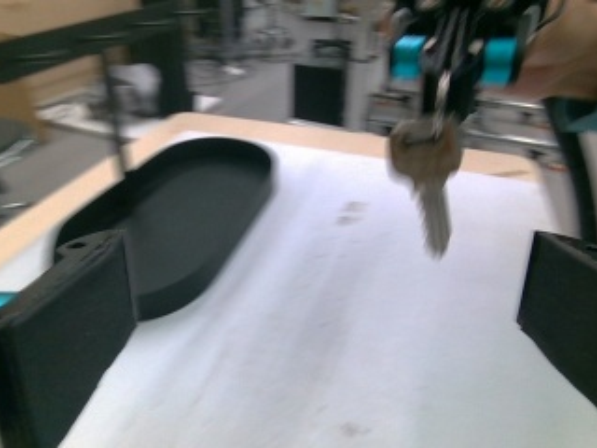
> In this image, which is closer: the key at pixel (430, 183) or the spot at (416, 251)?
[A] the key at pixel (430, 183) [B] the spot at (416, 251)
A
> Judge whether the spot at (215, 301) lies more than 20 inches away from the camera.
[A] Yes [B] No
B
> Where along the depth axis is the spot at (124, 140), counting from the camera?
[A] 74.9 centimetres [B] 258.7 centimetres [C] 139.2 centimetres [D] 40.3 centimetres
D
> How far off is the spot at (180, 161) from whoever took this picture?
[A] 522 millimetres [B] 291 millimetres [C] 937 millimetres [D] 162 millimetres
A
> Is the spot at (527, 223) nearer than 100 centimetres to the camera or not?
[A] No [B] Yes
B
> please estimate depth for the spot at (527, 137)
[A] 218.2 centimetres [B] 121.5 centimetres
A
